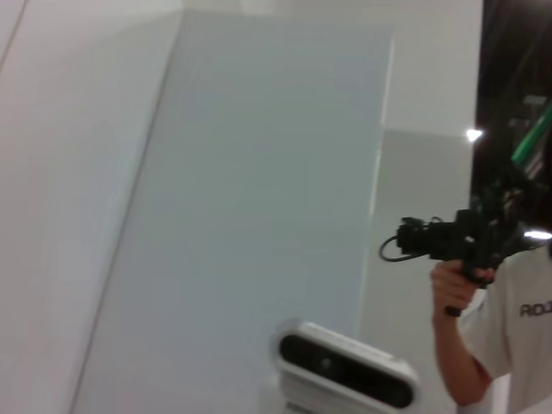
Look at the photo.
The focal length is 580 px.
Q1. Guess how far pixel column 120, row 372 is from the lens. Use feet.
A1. 2.8

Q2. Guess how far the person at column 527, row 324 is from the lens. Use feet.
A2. 3.8

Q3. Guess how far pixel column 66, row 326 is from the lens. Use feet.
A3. 2.6

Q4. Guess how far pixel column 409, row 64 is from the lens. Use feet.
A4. 7.0

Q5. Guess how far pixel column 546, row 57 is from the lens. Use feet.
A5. 13.4

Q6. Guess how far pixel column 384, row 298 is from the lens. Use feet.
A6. 6.0

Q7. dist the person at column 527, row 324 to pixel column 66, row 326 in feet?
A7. 2.8

